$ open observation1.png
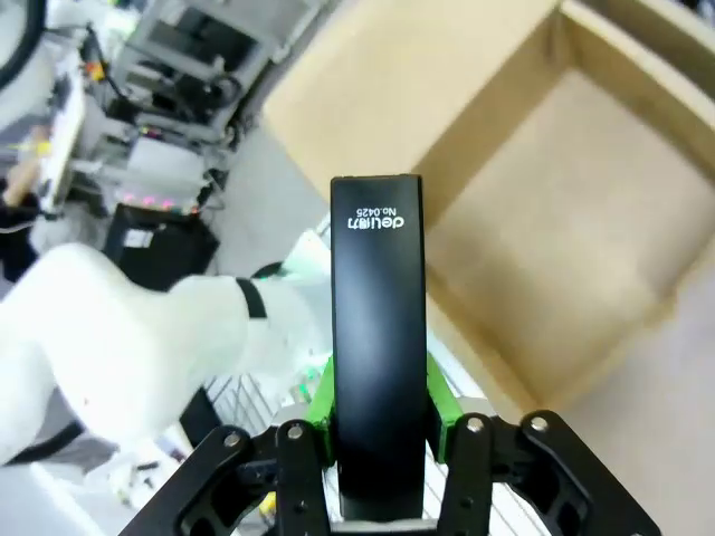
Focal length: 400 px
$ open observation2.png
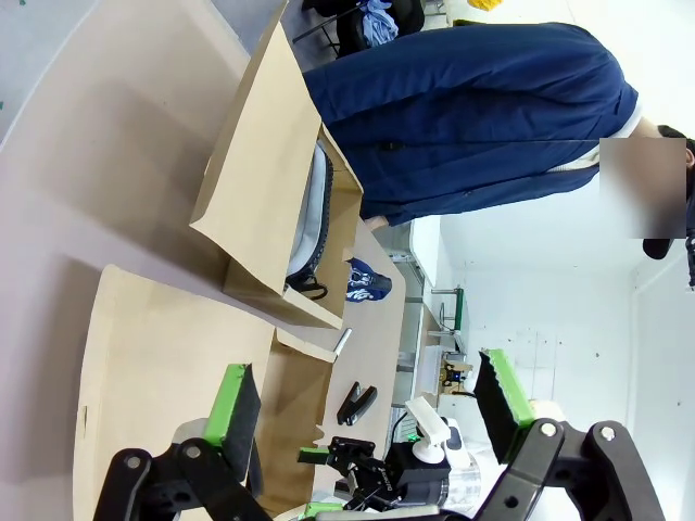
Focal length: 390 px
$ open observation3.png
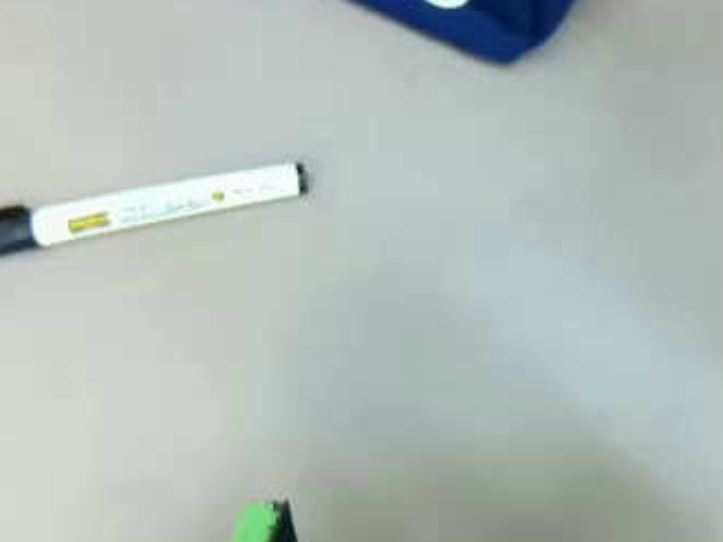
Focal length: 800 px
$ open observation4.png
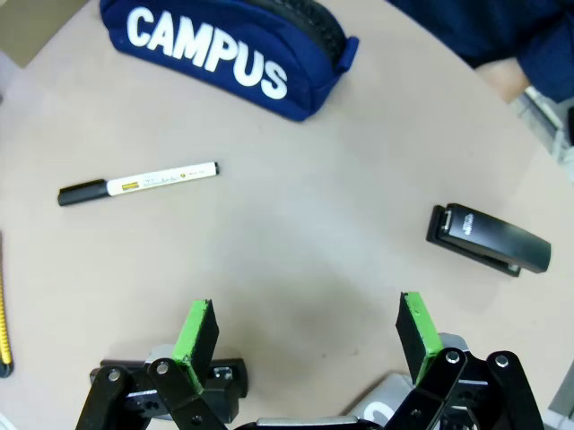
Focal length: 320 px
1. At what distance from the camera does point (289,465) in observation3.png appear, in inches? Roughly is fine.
~9 inches
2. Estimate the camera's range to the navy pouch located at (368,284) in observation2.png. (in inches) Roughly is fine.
~32 inches
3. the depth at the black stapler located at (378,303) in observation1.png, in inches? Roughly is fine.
~4 inches
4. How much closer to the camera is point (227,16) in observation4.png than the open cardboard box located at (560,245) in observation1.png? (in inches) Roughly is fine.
4 inches
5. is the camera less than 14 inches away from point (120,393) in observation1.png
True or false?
True
